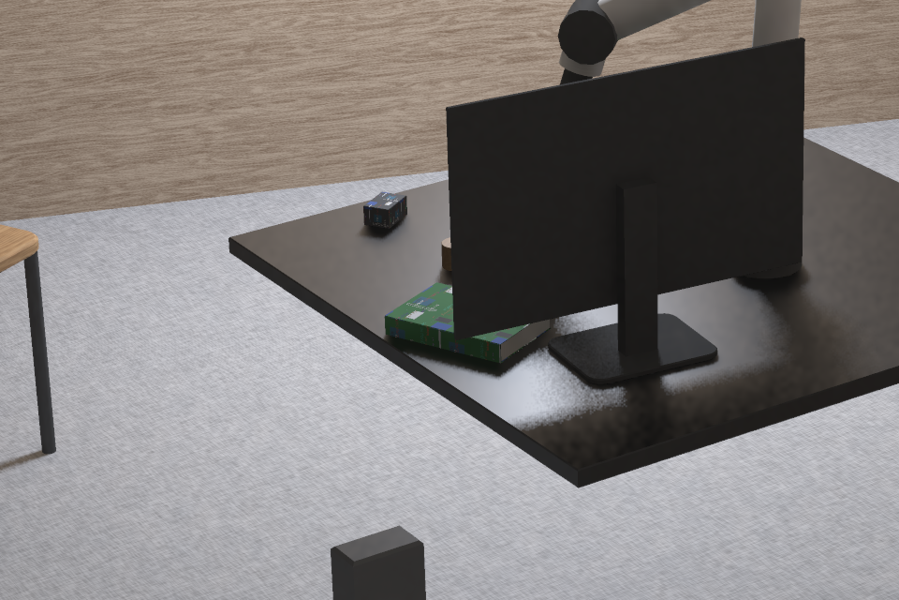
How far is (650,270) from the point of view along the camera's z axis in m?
4.743

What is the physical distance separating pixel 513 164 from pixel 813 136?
3238 millimetres

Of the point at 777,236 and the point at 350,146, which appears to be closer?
the point at 777,236

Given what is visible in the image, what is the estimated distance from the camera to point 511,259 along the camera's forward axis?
183.58 inches

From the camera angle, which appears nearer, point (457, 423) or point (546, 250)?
point (546, 250)

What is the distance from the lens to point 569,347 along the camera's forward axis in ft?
15.805

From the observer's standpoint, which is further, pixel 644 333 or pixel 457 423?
pixel 457 423

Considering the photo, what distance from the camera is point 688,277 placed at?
4.810m

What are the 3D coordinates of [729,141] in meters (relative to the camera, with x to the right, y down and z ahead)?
(0.418, -0.236, 4.752)

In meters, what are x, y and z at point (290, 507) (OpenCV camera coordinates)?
(-0.302, 0.395, 6.073)

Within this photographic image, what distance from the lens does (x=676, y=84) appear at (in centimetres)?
467.5

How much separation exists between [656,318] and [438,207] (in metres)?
0.693

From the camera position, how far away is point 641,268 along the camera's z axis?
473.5cm

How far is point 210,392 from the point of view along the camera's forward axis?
257.72 inches

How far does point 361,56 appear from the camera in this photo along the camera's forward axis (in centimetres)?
745.1

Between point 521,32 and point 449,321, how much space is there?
2.735m

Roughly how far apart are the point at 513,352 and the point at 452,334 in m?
0.096
